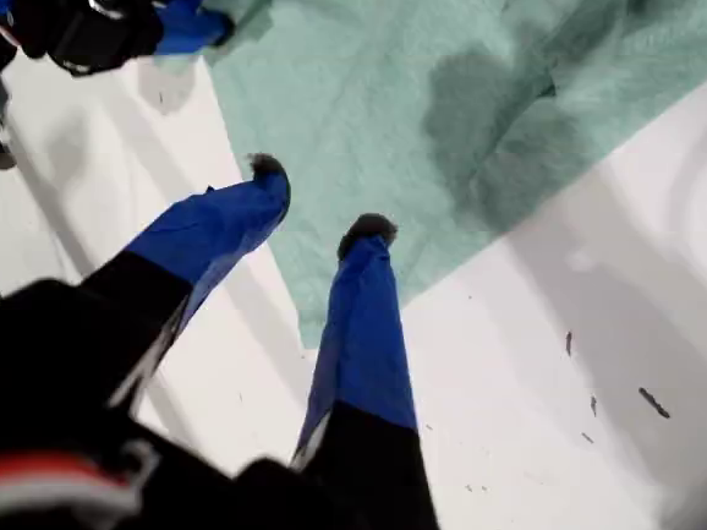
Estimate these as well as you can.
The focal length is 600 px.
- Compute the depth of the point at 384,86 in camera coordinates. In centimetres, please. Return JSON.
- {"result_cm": 30.9}
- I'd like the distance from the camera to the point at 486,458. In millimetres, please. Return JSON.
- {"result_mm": 328}
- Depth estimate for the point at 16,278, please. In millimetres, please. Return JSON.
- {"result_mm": 585}
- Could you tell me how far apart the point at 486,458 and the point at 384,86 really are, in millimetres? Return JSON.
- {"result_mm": 206}
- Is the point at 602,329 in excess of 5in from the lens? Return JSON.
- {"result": true}
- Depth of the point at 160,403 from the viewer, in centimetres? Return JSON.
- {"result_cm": 50.3}
